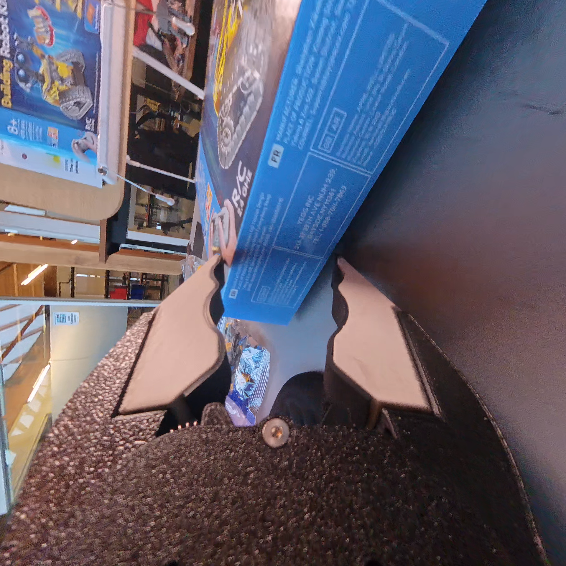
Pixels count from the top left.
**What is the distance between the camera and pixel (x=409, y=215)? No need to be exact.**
12 cm

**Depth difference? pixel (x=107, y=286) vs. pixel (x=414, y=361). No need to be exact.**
474 cm

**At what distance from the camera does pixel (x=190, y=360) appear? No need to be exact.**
7 cm

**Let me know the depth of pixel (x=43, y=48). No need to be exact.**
29 cm

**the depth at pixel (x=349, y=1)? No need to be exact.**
7 cm

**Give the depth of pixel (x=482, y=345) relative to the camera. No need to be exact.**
9 cm

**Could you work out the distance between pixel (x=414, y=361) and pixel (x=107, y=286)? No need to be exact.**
596 cm

